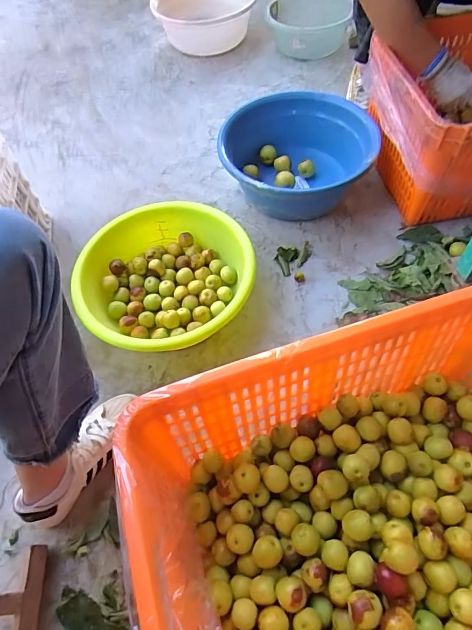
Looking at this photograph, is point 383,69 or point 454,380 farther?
point 383,69

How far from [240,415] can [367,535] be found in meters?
0.211

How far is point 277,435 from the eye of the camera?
1.976 feet

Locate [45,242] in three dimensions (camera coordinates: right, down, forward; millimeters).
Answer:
(-191, -73, 414)

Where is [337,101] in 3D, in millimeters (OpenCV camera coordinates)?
(232, -487, 944)

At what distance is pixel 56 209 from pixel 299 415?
779 mm

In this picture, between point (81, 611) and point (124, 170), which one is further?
point (124, 170)

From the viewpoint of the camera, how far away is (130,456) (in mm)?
446

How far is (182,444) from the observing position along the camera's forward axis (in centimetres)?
56.6

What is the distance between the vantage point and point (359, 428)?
59.2 cm

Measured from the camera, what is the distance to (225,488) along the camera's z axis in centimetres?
57.0

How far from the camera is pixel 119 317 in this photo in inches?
32.70

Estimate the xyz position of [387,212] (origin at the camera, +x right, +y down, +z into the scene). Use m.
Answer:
(0.354, -0.240, 0.965)

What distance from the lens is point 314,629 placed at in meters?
0.482

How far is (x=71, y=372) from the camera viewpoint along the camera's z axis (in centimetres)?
56.4

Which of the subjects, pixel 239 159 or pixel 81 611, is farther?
pixel 239 159

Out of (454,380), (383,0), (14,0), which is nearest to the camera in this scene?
(454,380)

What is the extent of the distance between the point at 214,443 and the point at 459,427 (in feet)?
1.213

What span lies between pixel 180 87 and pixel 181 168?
16.78 inches

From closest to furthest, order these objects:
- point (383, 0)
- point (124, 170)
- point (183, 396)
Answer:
point (183, 396), point (383, 0), point (124, 170)

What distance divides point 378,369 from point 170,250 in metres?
0.515

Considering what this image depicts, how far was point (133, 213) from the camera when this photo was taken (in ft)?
2.840

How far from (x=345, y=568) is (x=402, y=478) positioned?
0.144 meters
